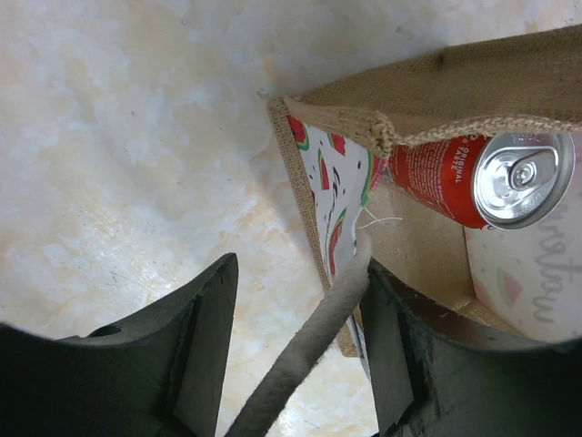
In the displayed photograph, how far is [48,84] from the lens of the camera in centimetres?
20.6

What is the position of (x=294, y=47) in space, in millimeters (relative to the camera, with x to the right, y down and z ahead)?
(-1, -111, 229)

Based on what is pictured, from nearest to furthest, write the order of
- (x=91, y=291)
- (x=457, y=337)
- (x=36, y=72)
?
(x=457, y=337) → (x=36, y=72) → (x=91, y=291)

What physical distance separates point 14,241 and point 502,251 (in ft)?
1.099

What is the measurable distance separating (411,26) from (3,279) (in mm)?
324

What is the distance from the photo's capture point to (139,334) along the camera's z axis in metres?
0.072

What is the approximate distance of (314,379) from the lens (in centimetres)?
32.3

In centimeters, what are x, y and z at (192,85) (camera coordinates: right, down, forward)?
(-6.5, -8.4, 22.3)

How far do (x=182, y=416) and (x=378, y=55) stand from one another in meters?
0.241

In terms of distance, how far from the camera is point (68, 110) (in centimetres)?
21.2

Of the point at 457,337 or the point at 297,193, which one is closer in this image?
the point at 457,337

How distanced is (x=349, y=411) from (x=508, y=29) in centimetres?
35.4

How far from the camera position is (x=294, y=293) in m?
0.288

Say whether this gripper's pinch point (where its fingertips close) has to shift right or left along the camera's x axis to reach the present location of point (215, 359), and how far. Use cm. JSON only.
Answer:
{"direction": "left", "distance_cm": 2.6}

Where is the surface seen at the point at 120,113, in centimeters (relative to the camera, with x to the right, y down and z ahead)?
(-10.9, -6.6, 21.9)

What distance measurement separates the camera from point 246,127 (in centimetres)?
23.9

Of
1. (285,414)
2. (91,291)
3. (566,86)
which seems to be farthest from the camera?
(285,414)

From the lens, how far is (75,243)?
23.7cm

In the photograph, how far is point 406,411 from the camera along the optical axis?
0.268ft

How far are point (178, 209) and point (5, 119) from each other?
11.1 cm

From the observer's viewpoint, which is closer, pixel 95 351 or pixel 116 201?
pixel 95 351

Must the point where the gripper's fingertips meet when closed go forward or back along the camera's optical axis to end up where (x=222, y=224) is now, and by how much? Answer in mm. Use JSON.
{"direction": "forward", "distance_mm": 107}

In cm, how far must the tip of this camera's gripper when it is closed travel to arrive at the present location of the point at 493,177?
9.5

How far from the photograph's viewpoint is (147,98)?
220 millimetres

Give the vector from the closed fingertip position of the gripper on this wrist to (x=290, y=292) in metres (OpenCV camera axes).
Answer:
(-0.005, 0.040, 0.138)

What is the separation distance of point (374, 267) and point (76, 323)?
23.4cm

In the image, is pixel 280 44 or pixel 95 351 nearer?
pixel 95 351
